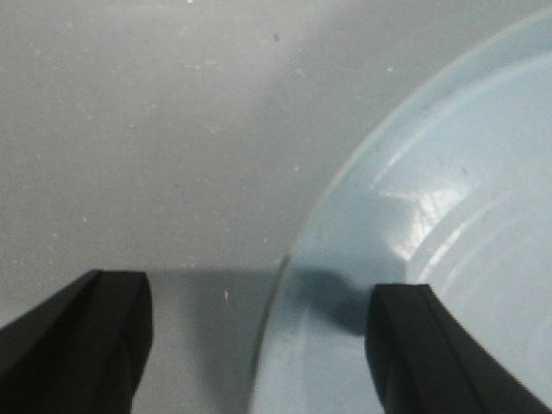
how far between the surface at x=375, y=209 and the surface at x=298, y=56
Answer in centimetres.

~4.0 centimetres.

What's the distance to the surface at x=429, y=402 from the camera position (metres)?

~0.077 metres.

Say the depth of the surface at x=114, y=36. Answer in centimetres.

~10.5 centimetres.

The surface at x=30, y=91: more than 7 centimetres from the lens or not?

Yes.

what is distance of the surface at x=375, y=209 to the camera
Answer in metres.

~0.123 metres.

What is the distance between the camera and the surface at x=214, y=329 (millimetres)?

~127 millimetres.

